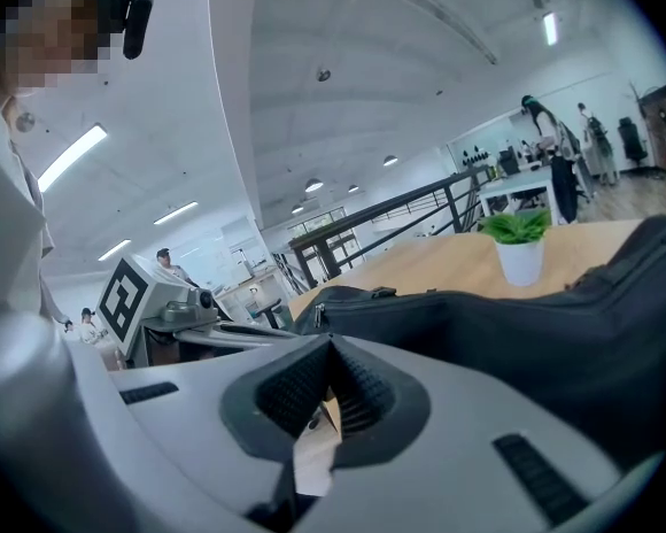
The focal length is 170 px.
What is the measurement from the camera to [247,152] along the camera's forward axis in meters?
1.535

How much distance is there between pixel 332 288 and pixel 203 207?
5642 mm

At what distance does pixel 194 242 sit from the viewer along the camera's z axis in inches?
169.91

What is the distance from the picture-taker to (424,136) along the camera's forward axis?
466.1 centimetres

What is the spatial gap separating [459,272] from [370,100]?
4.942 meters

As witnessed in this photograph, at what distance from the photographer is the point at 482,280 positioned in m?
0.340

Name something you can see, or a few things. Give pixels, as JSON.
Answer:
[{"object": "bag", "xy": [511, 329]}]

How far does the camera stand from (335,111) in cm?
326.4

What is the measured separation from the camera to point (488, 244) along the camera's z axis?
46.6 centimetres

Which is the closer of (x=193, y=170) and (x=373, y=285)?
(x=373, y=285)

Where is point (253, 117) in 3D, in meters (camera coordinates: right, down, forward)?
(-1.602, -2.940, 2.552)

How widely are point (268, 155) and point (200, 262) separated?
361.6cm

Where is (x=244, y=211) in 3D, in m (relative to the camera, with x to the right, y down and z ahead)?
(-2.824, -1.695, 4.942)

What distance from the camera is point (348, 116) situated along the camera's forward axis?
359.1 cm

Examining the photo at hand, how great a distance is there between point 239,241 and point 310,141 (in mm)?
3663

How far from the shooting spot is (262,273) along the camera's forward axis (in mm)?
2425

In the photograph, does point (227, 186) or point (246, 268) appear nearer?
point (246, 268)
